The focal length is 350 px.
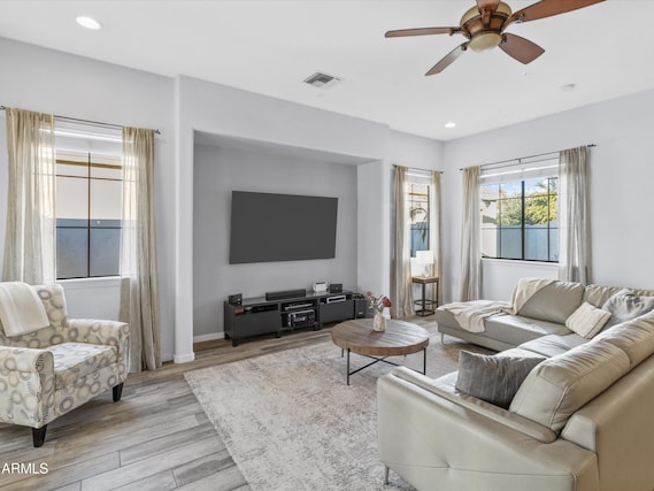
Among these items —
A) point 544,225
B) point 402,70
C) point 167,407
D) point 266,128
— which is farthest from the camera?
point 544,225

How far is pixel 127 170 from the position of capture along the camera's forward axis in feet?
12.0

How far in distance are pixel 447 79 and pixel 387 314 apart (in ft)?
11.2

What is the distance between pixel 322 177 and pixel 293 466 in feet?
13.8

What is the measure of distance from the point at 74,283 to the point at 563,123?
6260mm

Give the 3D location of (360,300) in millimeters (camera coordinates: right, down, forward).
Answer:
(518, 852, 5448)

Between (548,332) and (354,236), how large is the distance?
3.21 m

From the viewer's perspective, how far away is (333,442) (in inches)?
94.4

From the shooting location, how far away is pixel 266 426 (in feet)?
8.57

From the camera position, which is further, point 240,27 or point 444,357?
point 444,357

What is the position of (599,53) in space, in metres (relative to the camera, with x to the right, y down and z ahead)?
(2.52, -1.78, 3.22)

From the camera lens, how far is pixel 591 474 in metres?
1.20

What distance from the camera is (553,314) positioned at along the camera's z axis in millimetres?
3797

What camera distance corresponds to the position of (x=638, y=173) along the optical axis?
417cm

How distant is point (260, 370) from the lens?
11.9 ft

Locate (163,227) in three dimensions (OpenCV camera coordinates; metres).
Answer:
(-1.79, -0.20, 3.91)

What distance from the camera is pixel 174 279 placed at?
3.96 meters

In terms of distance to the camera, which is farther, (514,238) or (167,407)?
(514,238)

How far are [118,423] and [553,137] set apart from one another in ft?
19.8

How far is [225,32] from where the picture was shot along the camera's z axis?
9.91ft

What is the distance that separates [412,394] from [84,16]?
363 centimetres

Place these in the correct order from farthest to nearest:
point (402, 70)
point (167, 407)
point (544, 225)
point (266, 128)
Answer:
point (544, 225) → point (266, 128) → point (402, 70) → point (167, 407)

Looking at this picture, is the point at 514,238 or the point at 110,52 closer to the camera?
the point at 110,52
